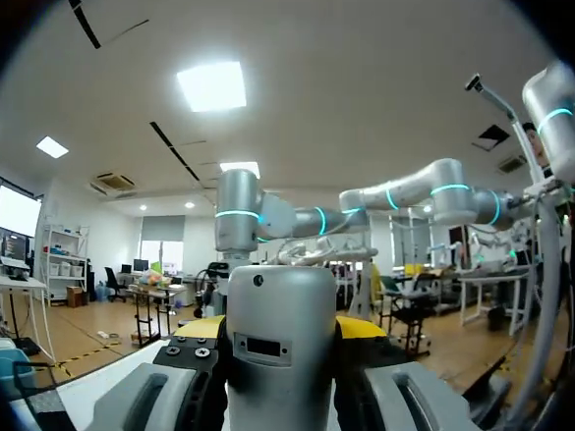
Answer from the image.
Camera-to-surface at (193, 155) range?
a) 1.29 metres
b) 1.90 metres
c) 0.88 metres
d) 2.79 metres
d

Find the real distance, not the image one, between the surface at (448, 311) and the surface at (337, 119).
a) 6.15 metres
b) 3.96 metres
b

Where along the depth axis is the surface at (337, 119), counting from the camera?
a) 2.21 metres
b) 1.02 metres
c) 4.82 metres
a

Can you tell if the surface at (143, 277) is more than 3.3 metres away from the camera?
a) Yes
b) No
b

